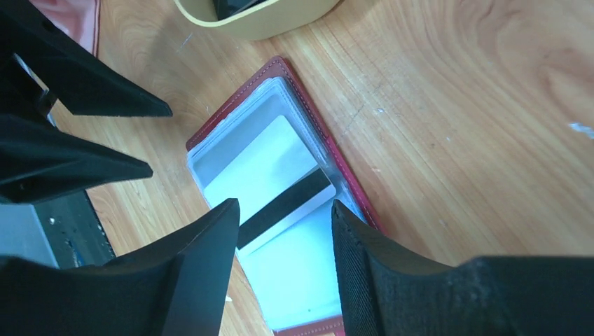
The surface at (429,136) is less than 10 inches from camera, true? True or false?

True

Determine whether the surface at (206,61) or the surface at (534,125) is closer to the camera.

That would be the surface at (534,125).

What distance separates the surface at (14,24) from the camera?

Close to 6.4 inches.

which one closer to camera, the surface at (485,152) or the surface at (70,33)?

The surface at (485,152) is nearer the lens.

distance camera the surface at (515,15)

Approximately 4.9 inches.

